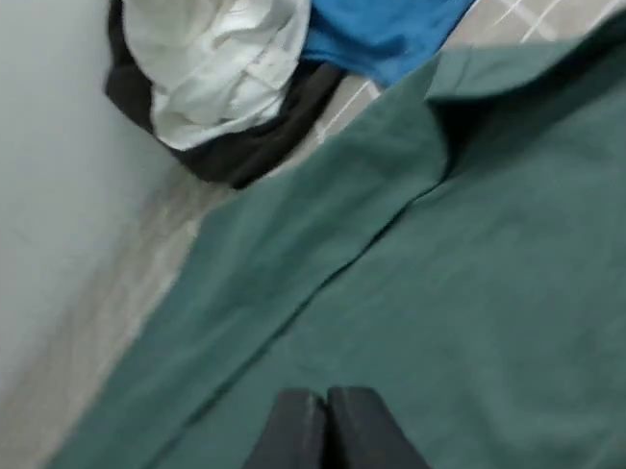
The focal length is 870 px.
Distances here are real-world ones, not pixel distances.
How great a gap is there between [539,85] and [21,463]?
0.61 metres

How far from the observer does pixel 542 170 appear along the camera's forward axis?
370 millimetres

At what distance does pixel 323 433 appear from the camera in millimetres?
100

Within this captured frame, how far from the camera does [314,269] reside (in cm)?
47.6

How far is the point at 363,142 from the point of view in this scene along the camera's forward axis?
0.46 metres

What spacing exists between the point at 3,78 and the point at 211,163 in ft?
0.78

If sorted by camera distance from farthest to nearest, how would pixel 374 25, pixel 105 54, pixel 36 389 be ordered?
1. pixel 36 389
2. pixel 105 54
3. pixel 374 25

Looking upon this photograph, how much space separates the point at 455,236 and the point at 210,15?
29.2 centimetres

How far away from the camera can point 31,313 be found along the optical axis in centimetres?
91.9

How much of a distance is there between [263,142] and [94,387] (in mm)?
262

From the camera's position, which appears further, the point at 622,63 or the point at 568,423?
the point at 622,63

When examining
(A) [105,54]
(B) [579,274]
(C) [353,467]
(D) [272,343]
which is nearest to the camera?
(C) [353,467]

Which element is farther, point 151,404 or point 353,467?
point 151,404

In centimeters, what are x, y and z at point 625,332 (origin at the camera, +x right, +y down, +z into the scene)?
(10.4, 3.2, 29.3)

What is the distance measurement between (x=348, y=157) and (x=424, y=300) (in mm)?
108

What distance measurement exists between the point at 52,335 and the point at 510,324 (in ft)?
2.13

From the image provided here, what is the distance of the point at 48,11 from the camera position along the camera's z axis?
2.405 ft

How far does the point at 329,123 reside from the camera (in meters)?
0.58

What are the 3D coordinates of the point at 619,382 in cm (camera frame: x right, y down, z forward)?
(9.9, 4.8, 28.5)

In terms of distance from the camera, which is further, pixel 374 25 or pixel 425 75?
pixel 374 25

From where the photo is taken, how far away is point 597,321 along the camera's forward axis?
0.31m

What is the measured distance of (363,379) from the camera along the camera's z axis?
0.40m

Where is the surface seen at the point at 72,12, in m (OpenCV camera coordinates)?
(-0.204, -0.189, 0.737)
